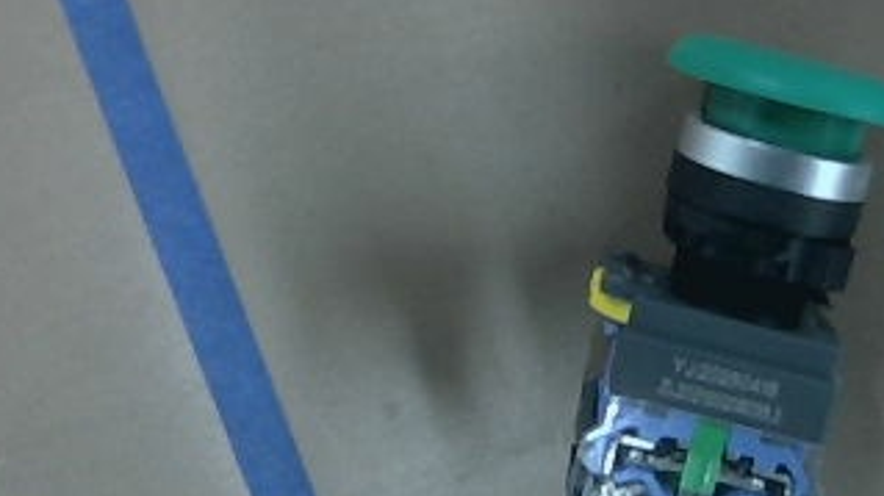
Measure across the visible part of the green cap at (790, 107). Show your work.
True size ≈ 1.3 cm
Endpoints: (780, 146), (803, 60)
Size in pixels = √((803 - 780)² + (146 - 60)²) = 89 px
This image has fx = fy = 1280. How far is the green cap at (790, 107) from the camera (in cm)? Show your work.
Distance = focal length · true size / size in pixels = 1280 · 1.3 / 89 = 18.7 cm
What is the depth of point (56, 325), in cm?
21.0
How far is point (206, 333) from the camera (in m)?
0.211
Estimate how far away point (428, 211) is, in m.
0.211
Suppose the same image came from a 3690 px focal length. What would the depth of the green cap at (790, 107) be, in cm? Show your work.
Distance = focal length · true size / size in pixels = 3690 · 1.3 / 89 = 53.9 cm
